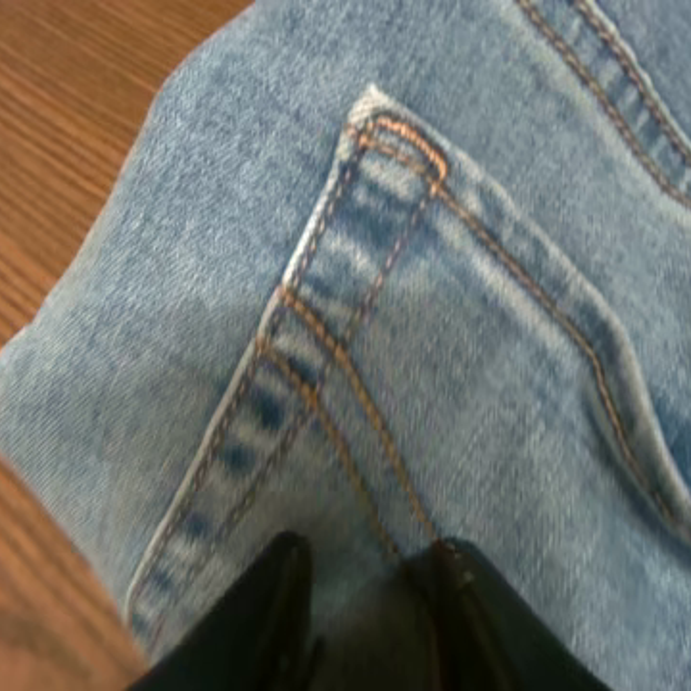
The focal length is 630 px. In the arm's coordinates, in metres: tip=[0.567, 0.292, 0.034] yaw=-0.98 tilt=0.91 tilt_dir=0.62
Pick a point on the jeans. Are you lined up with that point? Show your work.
Jeans: at (496, 296)
Spot straight below the gripper: (379, 583)
Error right in the image ~ 0.024 m
Error up in the image ~ 0.056 m
Image right, in the arm's axes = (cos(yaw), sin(yaw)) = (cos(-0.98), sin(-0.98)) = (0.557, -0.830)
Image up, in the arm's axes = (-sin(yaw), cos(yaw)) = (0.830, 0.557)
Move = error right * image right + error up * image up = 0.024 * (0.557, -0.830) + 0.056 * (0.830, 0.557) = (0.060, 0.011) m
Goal = tip + move = (0.567, 0.292) + (0.060, 0.011) = (0.627, 0.303) m
Distance to move = sqrt(0.060**2 + 0.011**2) = 0.061 m
Lined up (within 0.02 m)? 0.061 >= 0.02, so no
